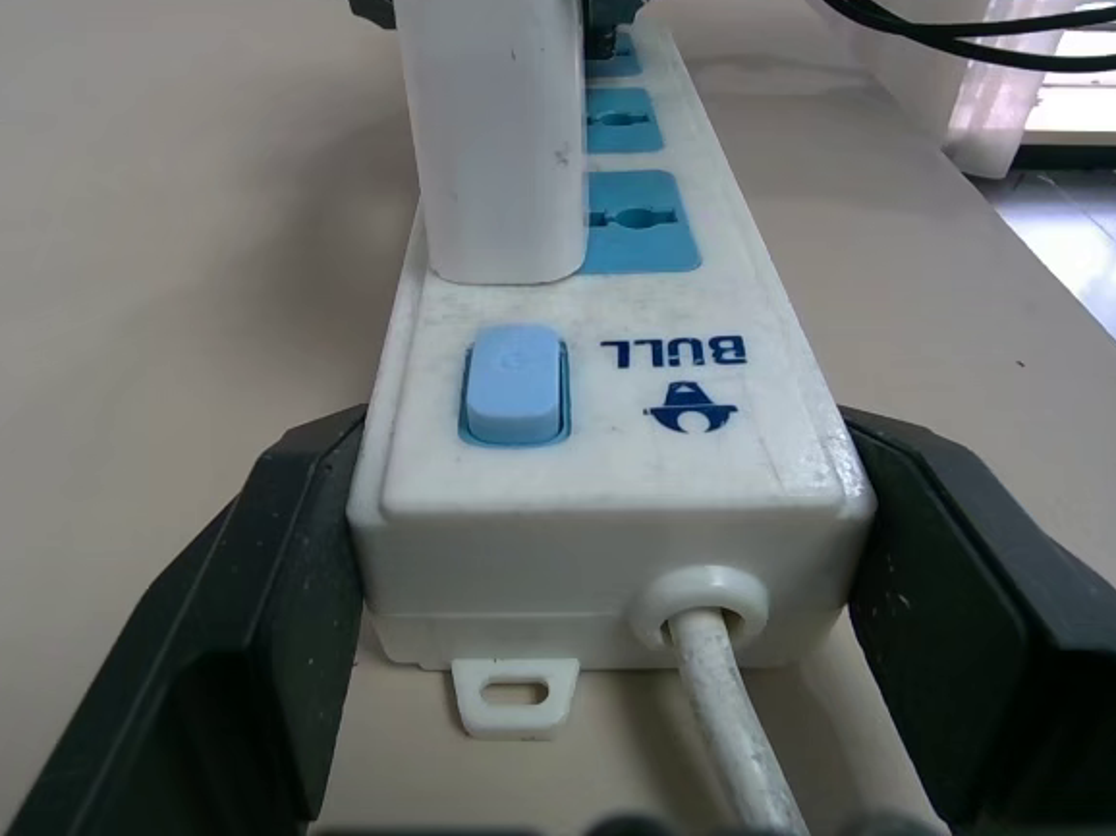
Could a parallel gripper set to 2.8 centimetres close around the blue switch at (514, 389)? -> yes
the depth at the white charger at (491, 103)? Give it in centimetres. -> 9.4
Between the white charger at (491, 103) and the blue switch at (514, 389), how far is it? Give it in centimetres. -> 3.6
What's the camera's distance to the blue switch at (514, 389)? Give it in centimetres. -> 8.8
